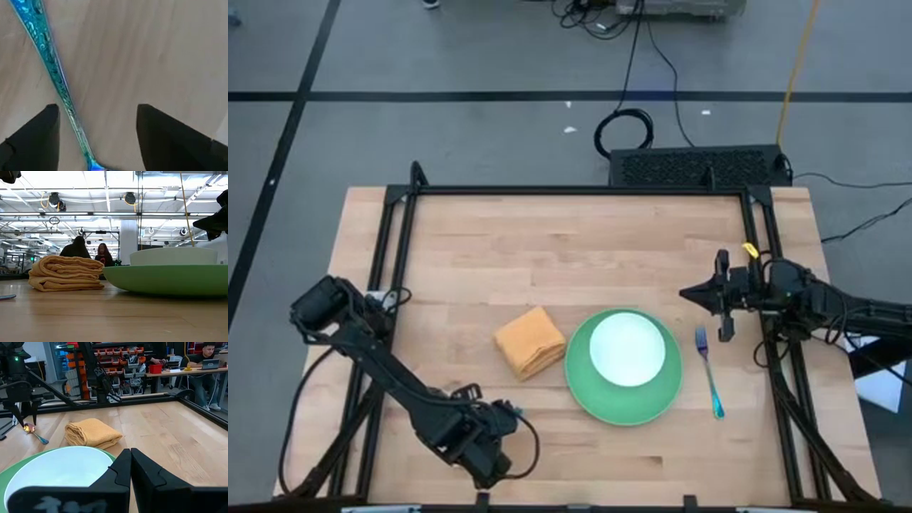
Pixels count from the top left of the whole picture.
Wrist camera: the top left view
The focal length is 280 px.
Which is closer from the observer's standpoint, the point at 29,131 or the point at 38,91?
the point at 29,131

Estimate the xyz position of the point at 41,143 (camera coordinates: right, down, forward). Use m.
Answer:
(-0.019, 0.015, 0.072)

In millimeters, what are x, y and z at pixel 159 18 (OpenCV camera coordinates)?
(23, -35, 150)

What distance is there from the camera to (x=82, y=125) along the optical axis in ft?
0.51

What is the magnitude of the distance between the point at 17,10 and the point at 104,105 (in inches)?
2.65

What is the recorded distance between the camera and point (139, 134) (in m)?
0.11

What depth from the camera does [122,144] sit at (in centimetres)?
16.3

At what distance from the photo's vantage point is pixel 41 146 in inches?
2.80

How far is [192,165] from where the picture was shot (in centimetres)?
7.1

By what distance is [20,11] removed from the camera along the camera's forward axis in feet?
0.44

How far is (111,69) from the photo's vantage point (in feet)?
0.49

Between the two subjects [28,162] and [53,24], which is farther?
[53,24]

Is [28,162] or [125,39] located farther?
[125,39]

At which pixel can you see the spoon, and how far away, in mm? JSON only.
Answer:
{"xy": [45, 56], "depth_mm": 141}

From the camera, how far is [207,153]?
71 mm

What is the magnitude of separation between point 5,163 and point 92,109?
94 mm
